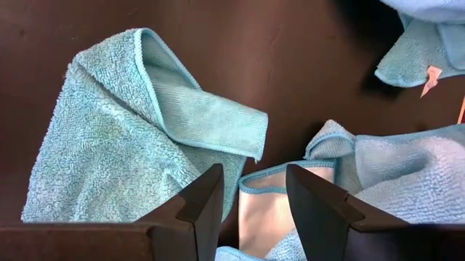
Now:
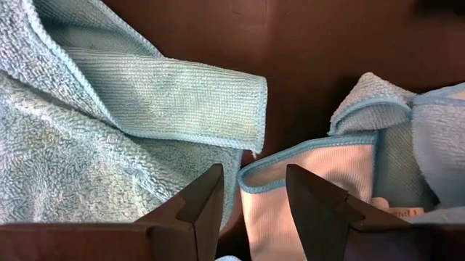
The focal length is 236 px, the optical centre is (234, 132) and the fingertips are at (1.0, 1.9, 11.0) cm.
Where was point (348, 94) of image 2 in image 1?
[317, 132]
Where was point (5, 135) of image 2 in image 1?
[85, 126]
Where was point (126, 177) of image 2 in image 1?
[158, 171]
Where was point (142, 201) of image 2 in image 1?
[167, 190]
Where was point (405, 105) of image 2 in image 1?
[350, 140]
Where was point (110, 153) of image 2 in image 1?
[156, 148]
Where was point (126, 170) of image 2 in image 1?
[161, 164]
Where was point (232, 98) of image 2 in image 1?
[245, 123]
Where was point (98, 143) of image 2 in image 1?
[149, 140]
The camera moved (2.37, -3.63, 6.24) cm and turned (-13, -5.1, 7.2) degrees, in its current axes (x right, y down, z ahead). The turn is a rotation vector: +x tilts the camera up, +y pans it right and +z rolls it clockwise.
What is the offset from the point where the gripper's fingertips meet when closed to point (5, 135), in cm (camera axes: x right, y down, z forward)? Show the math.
Same point in image 1: (85, 126)
Lens distortion: small
Without the rotation = (85, 126) rotated by (13, 5.1, -7.2) degrees = (107, 90)
Shift in x = 107 - 5 = 102 px
Pixels from centre = 107 - 234 = -127 px
Depth = (focal length * move right - pixels from centre * move ahead) / shift = (236 * 2.37 - (-127) * 6.24) / 102 = (559.32 - (-792.48)) / 102 = 1351.8 / 102 = 13.3 cm
Right of the camera ~ -13.1 cm
Down from the camera ~ 0.2 cm
From the fingertips = (right, down, depth) - fingertips = (-13.1, 0.2, 13.3) - (1.0, 1.9, 11.0) = (-14.1, -1.7, 2.3) cm
Is that point where the fingertips would close? no
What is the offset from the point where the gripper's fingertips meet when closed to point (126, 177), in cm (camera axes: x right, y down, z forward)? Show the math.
Same point in image 1: (158, 171)
Lens distortion: small
Without the rotation = (158, 171) rotated by (13, 5.1, -7.2) degrees = (184, 124)
Shift in x = 184 - 126 = 58 px
Pixels from centre = 184 - 234 = -50 px
Depth = (focal length * move right - pixels from centre * move ahead) / shift = (236 * 2.37 - (-50) * 6.24) / 58 = (559.32 - (-312)) / 58 = 871.32 / 58 = 15.0 cm
Right of the camera = (x - centre x) * depth / focal length = (126 - 234) * 15.0 / 236 = -6.9 cm
Down from the camera = (y - centre y) * depth / focal length = (177 - 132) * 15.0 / 236 = 2.9 cm
From the fingertips = (right, down, depth) - fingertips = (-6.9, 2.9, 15.0) - (1.0, 1.9, 11.0) = (-7.9, 1.0, 4.0) cm
Is that point where the fingertips would close? no
